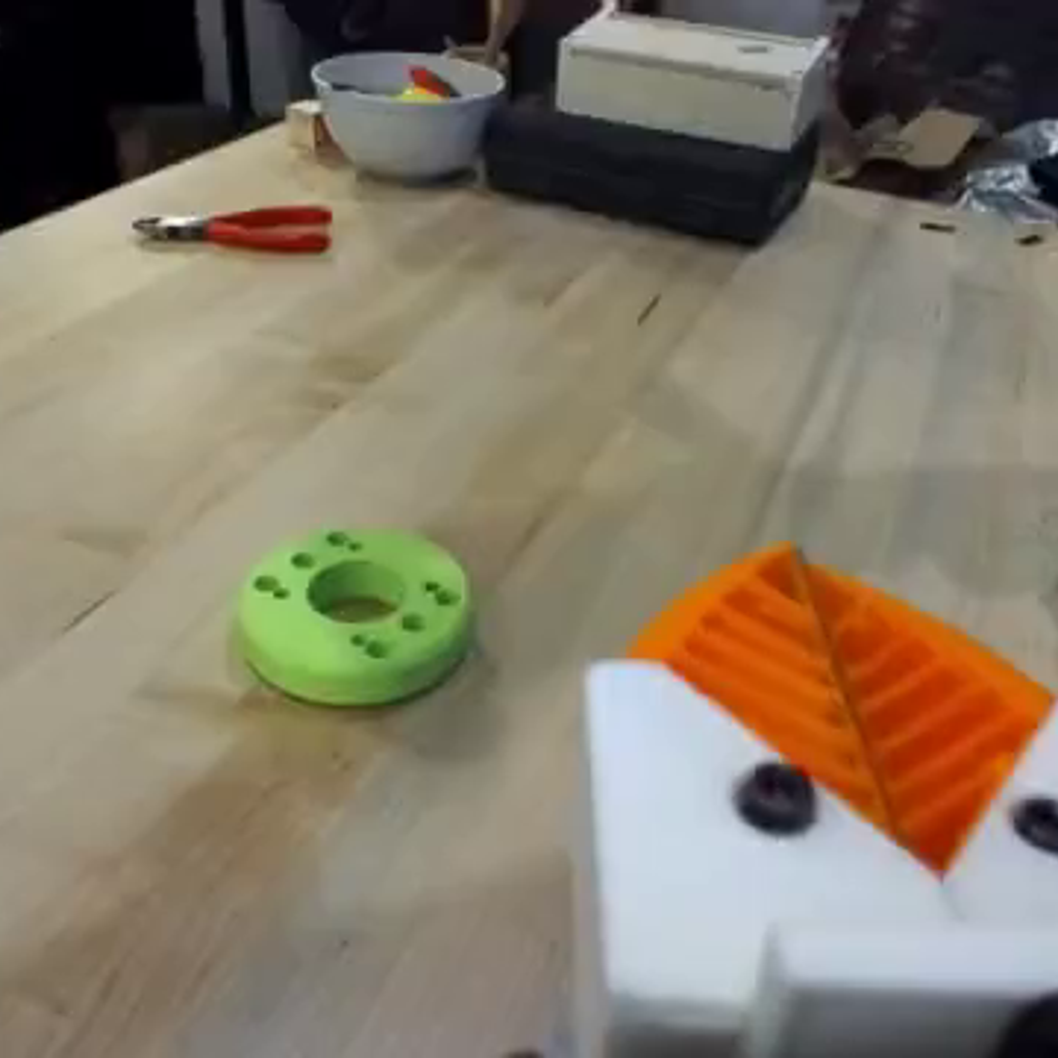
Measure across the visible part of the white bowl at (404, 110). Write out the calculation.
Physical size ≈ 12.6 cm
Edges: (322, 111), (487, 120)
Size in pixels = √((487 − 322)² + (120 − 111)²) = 165 px
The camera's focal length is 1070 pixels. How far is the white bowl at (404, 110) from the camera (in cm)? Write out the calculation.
Depth = focal length × physical size ÷ size in pixels = 1070 × 12.6 ÷ 165 = 81.7 cm
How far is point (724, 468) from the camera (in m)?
0.541
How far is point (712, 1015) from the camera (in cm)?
9.0
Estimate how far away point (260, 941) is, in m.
0.311
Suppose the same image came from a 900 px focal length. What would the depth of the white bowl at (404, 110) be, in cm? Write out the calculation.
Depth = focal length × physical size ÷ size in pixels = 900 × 12.6 ÷ 165 = 68.7 cm
